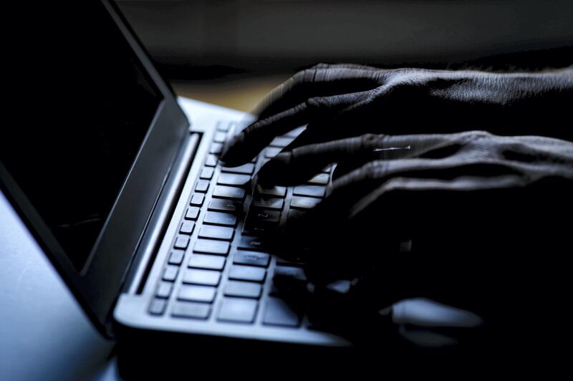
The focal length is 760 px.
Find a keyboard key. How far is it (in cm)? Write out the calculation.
Pixel: (238, 310)
Opposite edges: (219, 311), (256, 310)
Apparent size = sqrt((256 - 219)**2 + (311 - 310)**2) = 37 px
Real size ~ 1.8 cm
Distance from the camera = focal length * real size / apparent size = 760 * 1.8 / 37 = 37.0 cm
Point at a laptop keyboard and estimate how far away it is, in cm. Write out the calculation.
Pixel: (234, 245)
Opposite edges: (205, 321), (277, 137)
Apparent size = sqrt((277 - 205)**2 + (321 - 137)**2) = 198 px
Real size ~ 10.4 cm
Distance from the camera = focal length * real size / apparent size = 760 * 10.4 / 198 = 39.9 cm
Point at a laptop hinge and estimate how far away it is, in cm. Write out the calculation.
Pixel: (160, 215)
Opposite edges: (110, 313), (196, 132)
Apparent size = sqrt((196 - 110)**2 + (313 - 132)**2) = 200 px
Real size ~ 11.3 cm
Distance from the camera = focal length * real size / apparent size = 760 * 11.3 / 200 = 42.9 cm
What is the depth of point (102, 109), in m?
0.420
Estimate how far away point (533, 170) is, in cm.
39.0
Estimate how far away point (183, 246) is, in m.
0.409
